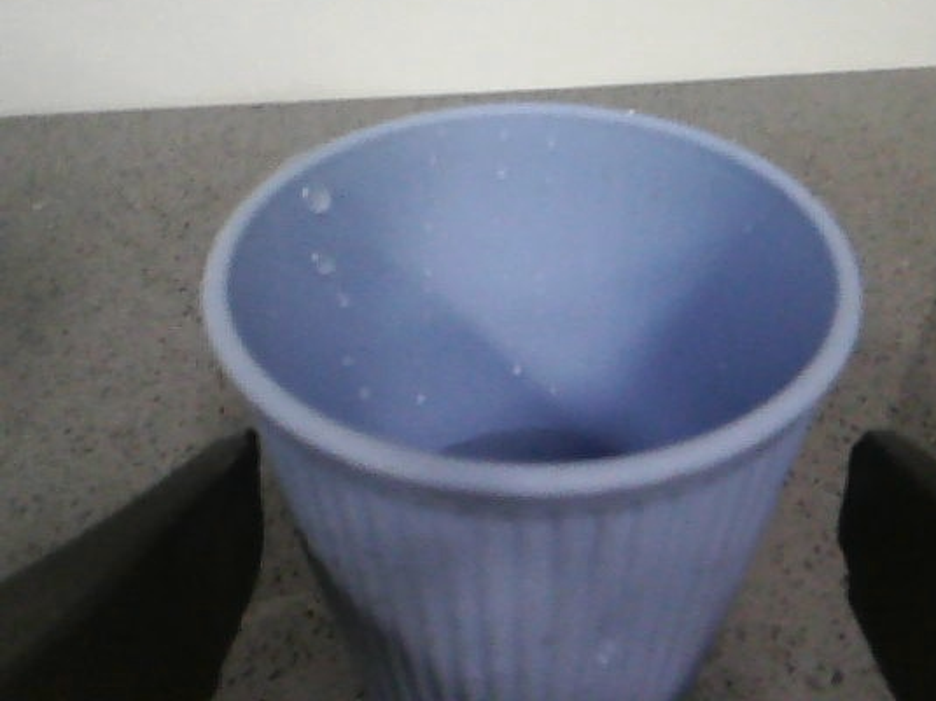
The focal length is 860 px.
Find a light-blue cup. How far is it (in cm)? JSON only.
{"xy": [537, 341], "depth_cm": 15.7}
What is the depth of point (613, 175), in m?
0.143
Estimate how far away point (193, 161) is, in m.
0.343
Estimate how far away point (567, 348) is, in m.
0.157
